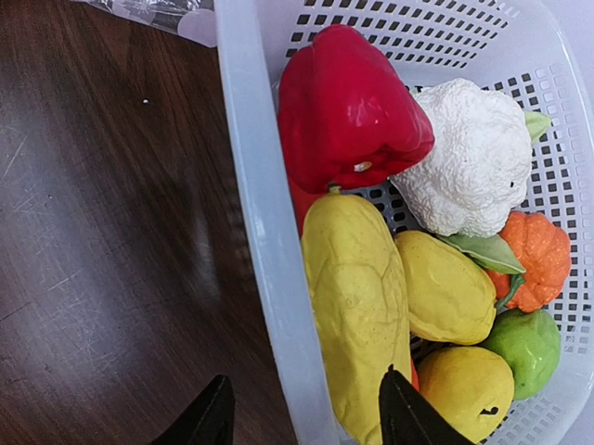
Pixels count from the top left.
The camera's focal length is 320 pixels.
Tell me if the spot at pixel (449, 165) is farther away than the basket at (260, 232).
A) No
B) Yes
B
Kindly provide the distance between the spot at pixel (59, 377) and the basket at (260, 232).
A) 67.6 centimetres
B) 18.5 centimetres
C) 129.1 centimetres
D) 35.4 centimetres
B
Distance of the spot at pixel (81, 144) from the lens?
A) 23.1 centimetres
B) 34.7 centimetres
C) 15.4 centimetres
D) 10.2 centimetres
C
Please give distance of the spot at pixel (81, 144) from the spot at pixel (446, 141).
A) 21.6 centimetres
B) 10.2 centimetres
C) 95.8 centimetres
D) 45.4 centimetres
A
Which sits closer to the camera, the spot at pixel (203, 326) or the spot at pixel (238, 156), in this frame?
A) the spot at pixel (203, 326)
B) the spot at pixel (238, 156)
B
